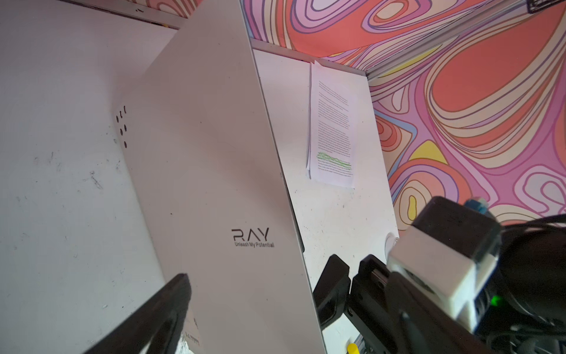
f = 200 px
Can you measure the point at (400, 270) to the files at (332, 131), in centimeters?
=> I'd say 49.4 cm.
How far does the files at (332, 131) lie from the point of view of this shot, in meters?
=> Maybe 0.565 m.
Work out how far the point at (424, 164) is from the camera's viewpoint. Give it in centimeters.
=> Roughly 71.5 cm from the viewpoint.
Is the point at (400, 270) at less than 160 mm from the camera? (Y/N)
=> Y
